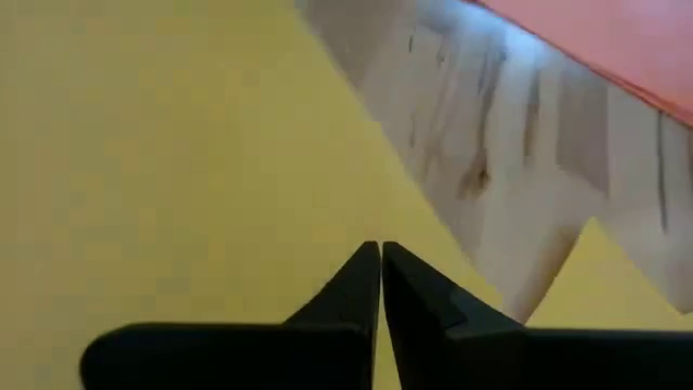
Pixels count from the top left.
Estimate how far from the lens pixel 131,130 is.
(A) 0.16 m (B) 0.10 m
(A) 0.16 m
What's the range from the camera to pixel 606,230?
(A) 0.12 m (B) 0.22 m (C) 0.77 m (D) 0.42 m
(B) 0.22 m
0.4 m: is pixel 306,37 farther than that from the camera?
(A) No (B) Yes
(A) No
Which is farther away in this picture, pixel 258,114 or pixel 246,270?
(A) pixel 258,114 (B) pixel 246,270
(A) pixel 258,114
